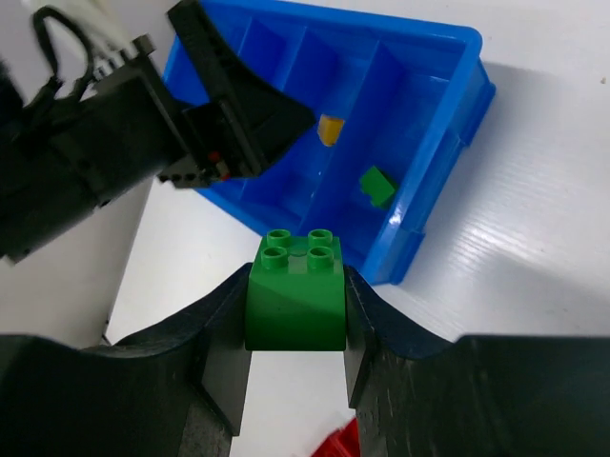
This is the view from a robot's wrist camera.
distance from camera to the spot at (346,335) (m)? about 0.113 metres
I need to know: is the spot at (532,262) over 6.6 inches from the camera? yes
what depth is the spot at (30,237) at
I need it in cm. about 18.2 centimetres
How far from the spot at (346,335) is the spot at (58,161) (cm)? about 16.8 centimetres
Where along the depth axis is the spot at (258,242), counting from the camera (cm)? about 44.2 centimetres
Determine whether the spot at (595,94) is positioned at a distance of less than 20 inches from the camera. yes
